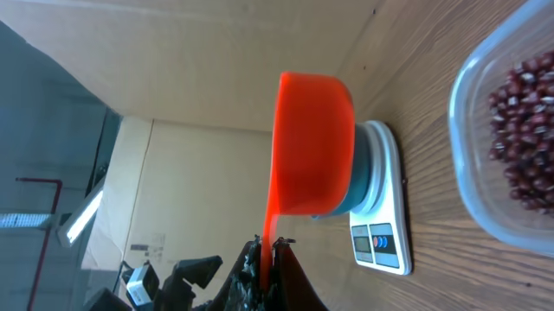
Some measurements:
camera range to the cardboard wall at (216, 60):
0.69 m
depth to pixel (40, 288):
2.51 m
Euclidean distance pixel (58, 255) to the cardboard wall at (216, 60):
2.86 m
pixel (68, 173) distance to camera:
2.61 m
